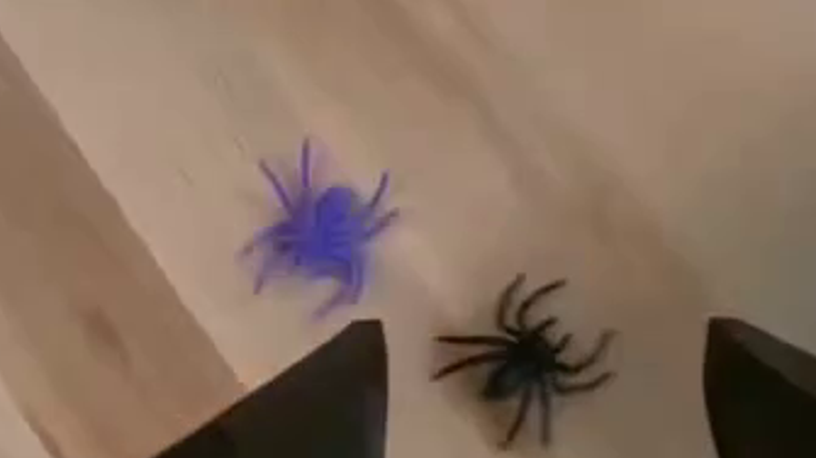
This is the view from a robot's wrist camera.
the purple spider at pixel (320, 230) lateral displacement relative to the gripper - left by 4.3 centimeters
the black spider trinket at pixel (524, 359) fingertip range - 4.4 centimeters
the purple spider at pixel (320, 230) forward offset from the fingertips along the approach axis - 5.0 centimeters
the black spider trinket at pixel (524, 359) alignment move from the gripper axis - left by 0.3 centimeters, down by 2.4 centimeters
